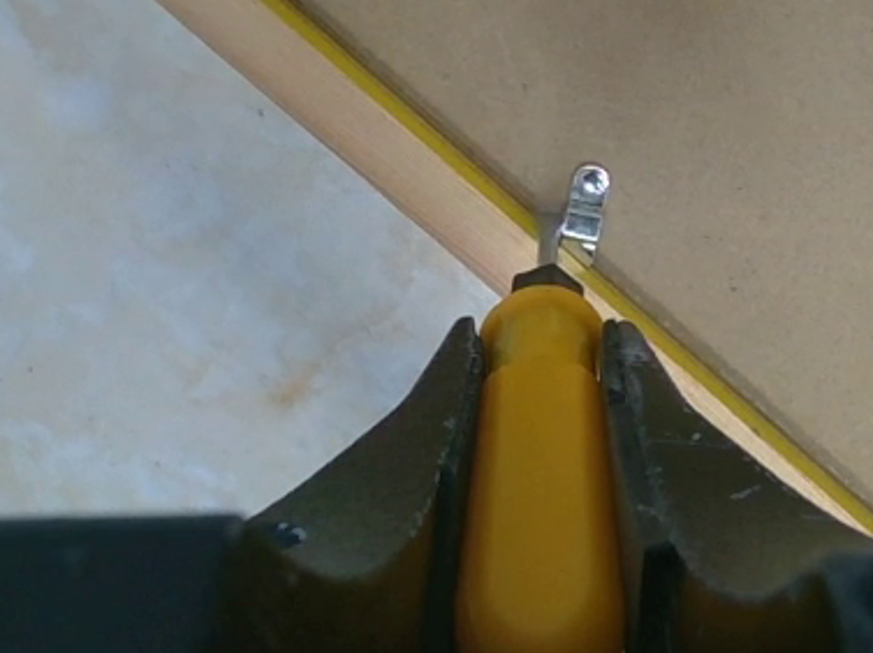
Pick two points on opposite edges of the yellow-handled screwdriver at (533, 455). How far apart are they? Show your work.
True span ≈ 1.4 cm
Edges: (475, 455), (607, 455)
Apparent span = 607 - 475 = 132 px
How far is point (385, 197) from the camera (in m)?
0.224
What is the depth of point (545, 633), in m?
0.086
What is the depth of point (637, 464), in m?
0.095
